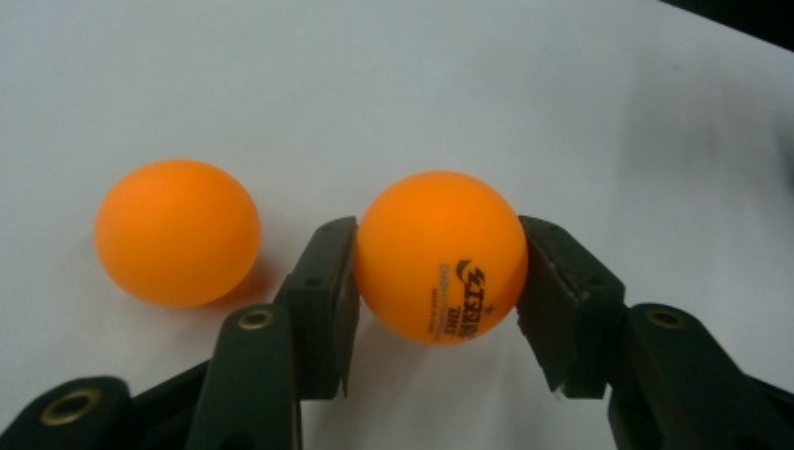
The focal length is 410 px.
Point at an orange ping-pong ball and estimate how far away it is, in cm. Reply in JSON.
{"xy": [441, 255], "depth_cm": 6.9}
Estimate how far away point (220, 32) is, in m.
0.196
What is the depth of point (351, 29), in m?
0.216
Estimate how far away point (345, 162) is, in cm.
16.3
